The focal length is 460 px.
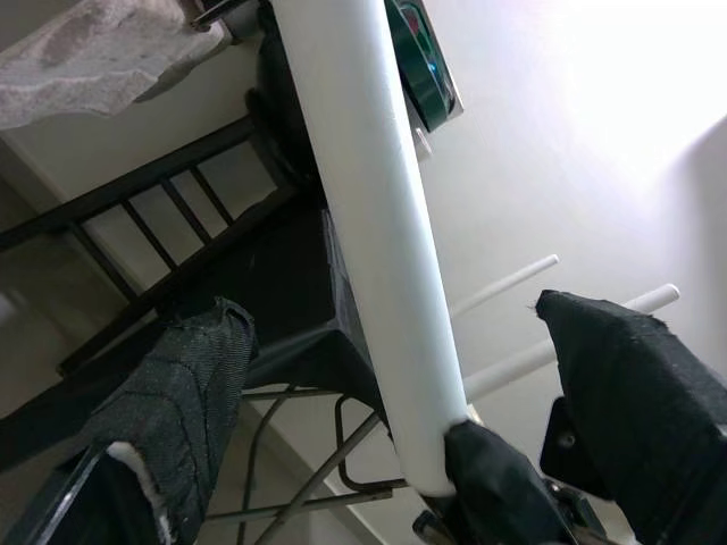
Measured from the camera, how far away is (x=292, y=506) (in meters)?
0.854

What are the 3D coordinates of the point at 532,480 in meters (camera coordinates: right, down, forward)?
(0.055, 0.070, 0.155)

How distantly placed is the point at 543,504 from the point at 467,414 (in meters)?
0.038

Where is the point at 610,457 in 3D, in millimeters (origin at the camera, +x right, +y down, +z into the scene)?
(42, 32, 80)

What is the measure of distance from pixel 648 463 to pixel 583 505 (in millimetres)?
162

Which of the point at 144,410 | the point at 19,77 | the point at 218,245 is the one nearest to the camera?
the point at 144,410

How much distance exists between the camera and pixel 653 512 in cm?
7.0

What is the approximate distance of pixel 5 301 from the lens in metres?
0.885

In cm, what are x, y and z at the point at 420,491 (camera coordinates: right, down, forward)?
(1.9, 7.9, 16.6)

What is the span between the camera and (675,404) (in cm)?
6.7

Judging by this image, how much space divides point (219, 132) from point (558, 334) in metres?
0.877

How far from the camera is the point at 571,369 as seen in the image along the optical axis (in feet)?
0.307

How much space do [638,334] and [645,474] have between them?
0.022 metres

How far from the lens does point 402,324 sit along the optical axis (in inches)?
5.98

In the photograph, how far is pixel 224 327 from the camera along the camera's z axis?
0.088 meters

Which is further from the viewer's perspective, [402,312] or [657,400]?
[402,312]

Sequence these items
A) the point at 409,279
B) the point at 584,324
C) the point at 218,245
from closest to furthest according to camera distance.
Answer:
the point at 584,324
the point at 409,279
the point at 218,245

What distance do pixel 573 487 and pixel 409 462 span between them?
104mm

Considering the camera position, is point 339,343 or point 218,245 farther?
point 218,245

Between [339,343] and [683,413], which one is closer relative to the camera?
[683,413]

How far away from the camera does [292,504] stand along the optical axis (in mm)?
856

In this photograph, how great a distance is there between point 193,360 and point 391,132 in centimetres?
9.7

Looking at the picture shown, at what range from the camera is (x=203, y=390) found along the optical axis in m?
0.077
